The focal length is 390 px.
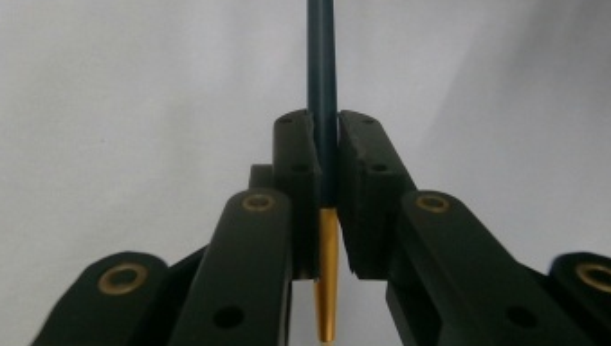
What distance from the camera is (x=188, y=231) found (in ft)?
0.481

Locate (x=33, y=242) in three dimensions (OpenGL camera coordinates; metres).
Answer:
(-0.097, -0.025, -0.137)

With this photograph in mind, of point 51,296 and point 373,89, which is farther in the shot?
point 373,89

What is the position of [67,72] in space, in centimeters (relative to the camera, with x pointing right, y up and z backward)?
(-9.2, 3.9, -15.1)

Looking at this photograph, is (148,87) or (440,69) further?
(440,69)

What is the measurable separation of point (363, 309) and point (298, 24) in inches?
4.82

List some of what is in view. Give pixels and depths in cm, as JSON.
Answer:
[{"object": "pencil", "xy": [321, 47], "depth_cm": 9.5}]

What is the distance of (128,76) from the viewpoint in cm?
15.5

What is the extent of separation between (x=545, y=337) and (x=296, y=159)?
0.171 ft

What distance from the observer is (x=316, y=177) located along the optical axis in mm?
79

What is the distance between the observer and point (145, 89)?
155 mm

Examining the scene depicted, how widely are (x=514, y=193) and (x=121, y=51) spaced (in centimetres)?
17.7

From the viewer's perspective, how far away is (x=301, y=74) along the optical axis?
0.168m

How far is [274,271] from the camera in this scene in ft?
0.196

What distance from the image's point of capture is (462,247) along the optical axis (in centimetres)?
6.5

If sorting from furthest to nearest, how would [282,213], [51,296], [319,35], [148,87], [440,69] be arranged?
[440,69] → [148,87] → [51,296] → [319,35] → [282,213]

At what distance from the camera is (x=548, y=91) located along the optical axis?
7.44 inches

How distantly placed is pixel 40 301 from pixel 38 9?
112mm
